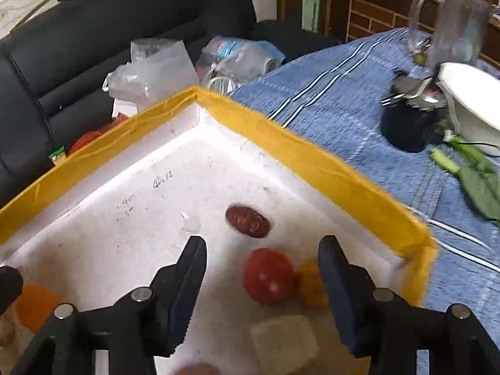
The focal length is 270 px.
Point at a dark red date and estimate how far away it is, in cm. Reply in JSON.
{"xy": [247, 221], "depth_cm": 16.6}
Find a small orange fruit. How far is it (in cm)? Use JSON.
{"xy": [310, 283], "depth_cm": 12.8}
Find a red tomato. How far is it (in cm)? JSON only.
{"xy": [268, 276], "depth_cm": 12.7}
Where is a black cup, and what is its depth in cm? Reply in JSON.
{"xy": [408, 125], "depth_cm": 20.0}
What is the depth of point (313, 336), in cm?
10.7
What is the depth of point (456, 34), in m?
0.247
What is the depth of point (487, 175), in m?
0.170
